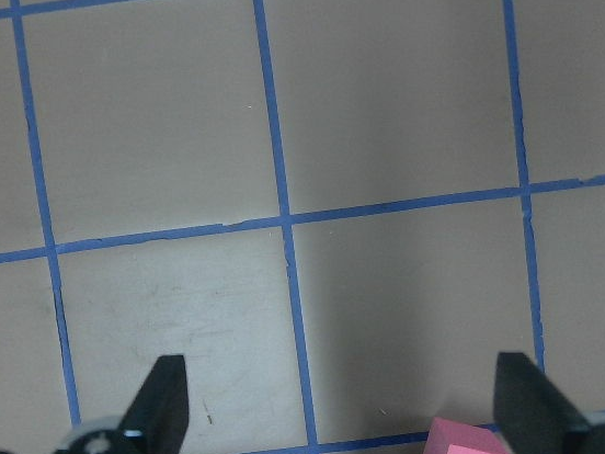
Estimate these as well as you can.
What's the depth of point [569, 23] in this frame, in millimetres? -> 500
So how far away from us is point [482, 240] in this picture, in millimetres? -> 509
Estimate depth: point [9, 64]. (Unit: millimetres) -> 507
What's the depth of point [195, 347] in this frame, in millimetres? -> 516
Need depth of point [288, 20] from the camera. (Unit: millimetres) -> 503
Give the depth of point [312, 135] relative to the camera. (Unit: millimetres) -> 507
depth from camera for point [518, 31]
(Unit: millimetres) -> 501
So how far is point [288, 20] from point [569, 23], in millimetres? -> 272
